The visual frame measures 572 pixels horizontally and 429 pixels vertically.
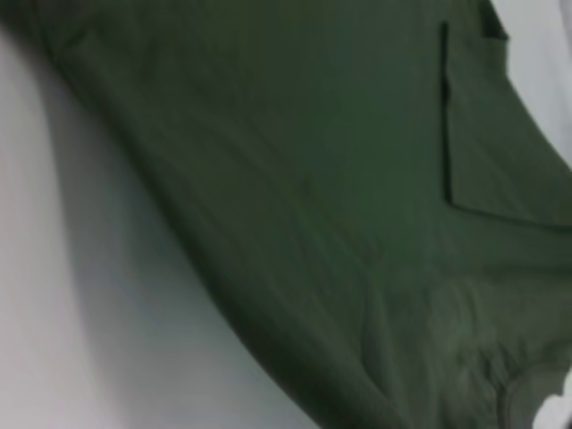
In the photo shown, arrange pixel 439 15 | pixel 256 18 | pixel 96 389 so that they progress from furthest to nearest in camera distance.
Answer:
pixel 439 15, pixel 256 18, pixel 96 389

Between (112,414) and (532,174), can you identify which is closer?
(112,414)

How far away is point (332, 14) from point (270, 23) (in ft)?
0.21

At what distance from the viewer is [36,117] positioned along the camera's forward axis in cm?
20.6

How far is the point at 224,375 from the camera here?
0.809 feet

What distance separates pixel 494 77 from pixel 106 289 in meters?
0.46

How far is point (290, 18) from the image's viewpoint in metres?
0.33

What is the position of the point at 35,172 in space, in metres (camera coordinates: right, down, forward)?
(-0.090, -0.017, 0.202)

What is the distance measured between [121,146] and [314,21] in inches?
6.79

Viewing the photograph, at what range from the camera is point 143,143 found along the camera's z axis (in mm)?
235

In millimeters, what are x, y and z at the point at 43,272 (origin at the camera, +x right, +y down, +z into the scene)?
(-85, 20, 197)

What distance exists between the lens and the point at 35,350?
190 mm

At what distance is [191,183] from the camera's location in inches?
9.93

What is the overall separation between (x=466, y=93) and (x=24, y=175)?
1.311ft

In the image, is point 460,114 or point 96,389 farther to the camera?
point 460,114

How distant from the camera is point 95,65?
225 millimetres

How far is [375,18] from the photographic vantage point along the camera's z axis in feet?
1.30
